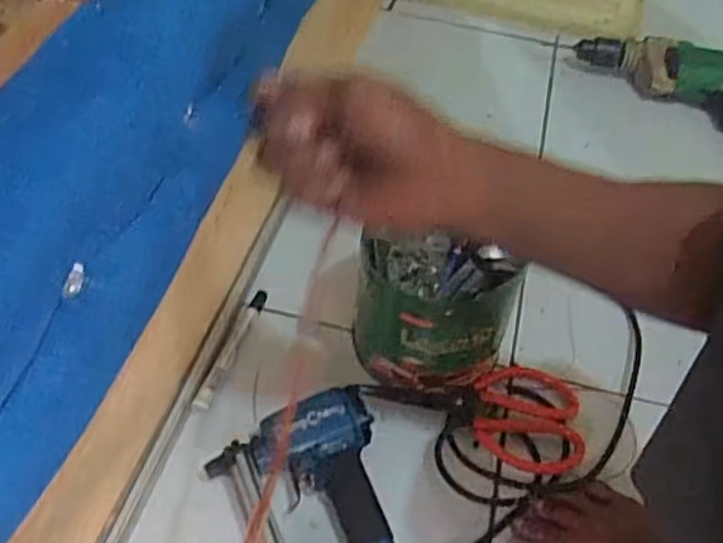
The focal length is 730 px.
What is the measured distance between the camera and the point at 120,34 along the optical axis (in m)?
0.489

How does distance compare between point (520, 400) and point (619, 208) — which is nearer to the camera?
point (619, 208)

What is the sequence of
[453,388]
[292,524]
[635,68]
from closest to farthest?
[292,524]
[453,388]
[635,68]

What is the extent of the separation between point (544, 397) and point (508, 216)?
329 mm

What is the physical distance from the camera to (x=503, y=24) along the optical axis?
1056 mm

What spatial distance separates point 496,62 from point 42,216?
0.747m

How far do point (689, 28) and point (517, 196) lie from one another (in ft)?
3.170

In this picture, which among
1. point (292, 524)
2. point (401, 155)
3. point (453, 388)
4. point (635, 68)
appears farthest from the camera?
point (635, 68)

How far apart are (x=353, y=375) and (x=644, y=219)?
0.375m

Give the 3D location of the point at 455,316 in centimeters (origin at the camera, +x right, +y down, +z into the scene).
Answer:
(7.8, 3.7, 60.4)

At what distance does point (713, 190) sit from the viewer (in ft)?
1.388

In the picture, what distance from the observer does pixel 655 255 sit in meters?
0.419

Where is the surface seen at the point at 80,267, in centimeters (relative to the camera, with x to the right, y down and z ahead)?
(-16.6, -0.3, 44.0)

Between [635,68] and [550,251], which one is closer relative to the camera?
[550,251]

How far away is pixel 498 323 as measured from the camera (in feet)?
2.105

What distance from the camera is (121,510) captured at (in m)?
0.614

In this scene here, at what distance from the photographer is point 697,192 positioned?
419 millimetres

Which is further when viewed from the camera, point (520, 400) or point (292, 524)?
point (520, 400)

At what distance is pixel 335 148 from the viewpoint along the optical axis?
396 mm

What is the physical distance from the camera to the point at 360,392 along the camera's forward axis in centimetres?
67.2

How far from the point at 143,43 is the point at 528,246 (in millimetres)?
297

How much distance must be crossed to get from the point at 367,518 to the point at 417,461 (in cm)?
8.2

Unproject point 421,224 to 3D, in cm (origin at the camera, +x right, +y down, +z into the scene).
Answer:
(3.4, -2.7, 41.6)
